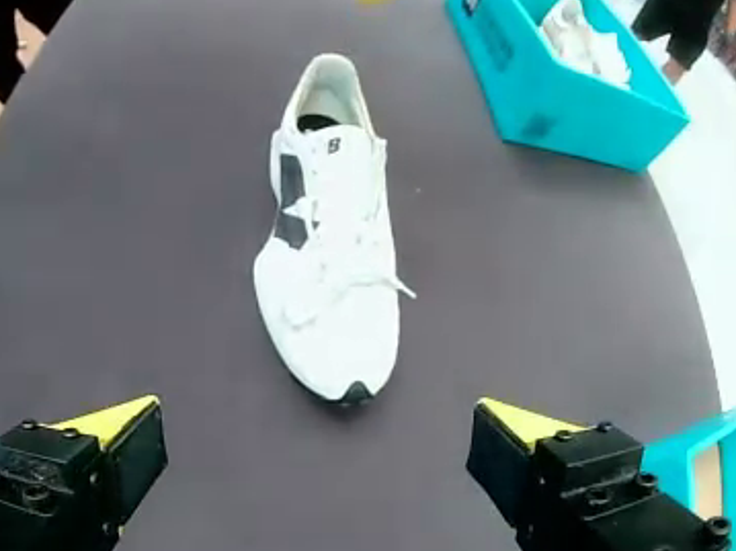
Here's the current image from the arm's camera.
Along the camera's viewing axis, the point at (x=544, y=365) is 40.6 cm out.
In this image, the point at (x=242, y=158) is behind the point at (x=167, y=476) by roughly 13.8 cm.
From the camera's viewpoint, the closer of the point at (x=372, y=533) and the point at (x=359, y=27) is the point at (x=372, y=533).
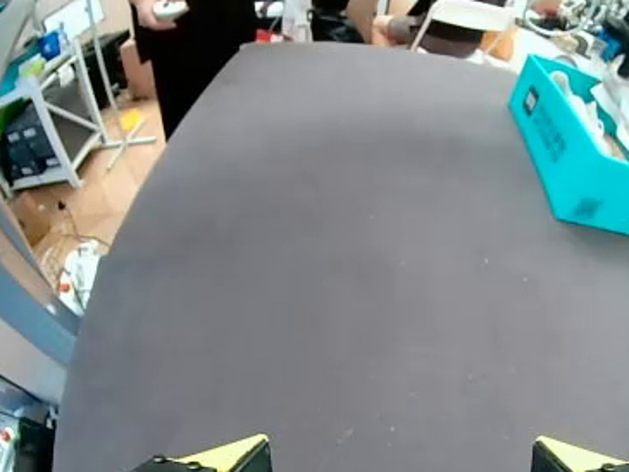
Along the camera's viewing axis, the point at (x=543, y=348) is 33.5 cm out.
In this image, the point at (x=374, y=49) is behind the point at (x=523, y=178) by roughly 33.4 cm.
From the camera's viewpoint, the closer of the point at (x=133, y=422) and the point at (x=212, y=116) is the point at (x=133, y=422).
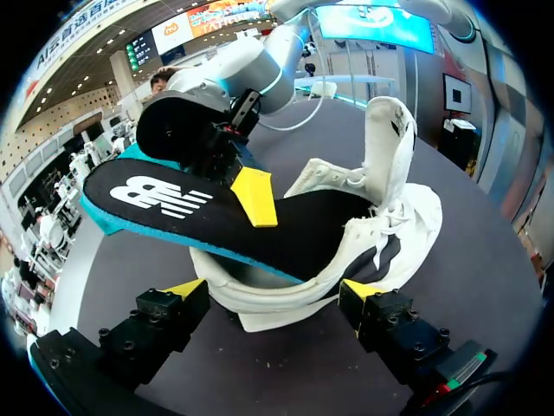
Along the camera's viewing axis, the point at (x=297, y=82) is 164.0 cm out.
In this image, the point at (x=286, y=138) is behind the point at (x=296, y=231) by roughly 35.9 cm.
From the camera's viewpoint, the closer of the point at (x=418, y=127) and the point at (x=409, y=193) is the point at (x=409, y=193).
